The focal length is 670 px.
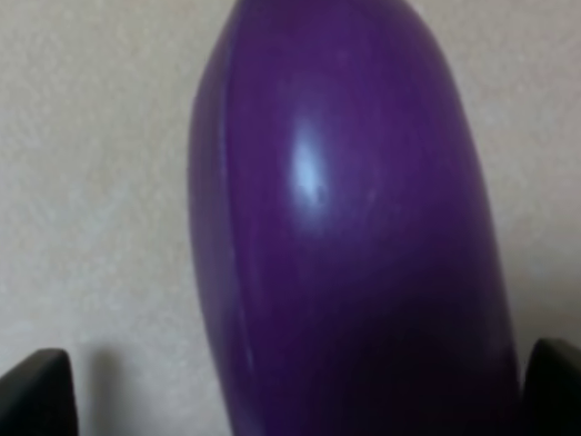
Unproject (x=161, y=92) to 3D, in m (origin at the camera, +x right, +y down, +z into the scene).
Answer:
(-0.023, -0.022, 0.120)

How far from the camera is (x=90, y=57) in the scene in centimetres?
11.8

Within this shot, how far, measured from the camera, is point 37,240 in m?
0.119

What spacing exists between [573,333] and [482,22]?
0.205 ft

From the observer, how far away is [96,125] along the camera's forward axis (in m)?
0.119

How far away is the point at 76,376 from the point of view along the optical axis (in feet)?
0.397

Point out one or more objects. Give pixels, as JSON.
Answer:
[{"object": "eggplant", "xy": [342, 233]}]

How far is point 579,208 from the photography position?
0.133 m

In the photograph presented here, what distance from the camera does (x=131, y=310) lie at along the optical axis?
122mm

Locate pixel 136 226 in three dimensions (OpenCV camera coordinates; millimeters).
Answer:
(-28, 1, 121)

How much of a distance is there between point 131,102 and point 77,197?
1.9cm

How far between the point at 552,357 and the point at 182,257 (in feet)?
0.207

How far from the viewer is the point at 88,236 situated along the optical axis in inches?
4.71

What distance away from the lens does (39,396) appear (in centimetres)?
9.5

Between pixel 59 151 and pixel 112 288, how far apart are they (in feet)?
0.085
